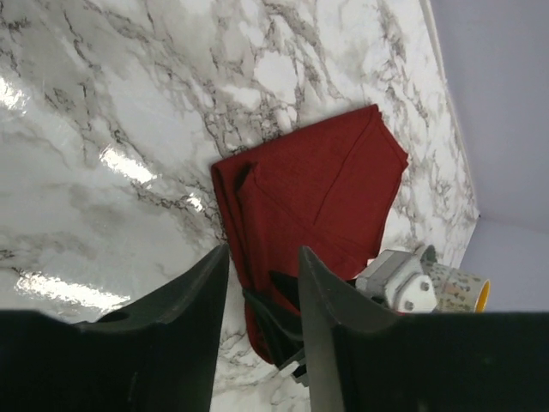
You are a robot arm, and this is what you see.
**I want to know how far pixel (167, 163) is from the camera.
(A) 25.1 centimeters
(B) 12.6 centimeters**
A

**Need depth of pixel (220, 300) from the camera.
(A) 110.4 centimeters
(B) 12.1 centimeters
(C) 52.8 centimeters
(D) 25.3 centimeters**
B

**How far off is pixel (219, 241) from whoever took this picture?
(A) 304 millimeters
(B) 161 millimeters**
A

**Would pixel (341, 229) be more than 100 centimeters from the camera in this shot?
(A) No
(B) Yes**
A

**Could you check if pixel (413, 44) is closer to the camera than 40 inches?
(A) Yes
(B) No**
A

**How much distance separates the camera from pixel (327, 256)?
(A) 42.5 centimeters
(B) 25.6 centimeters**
A

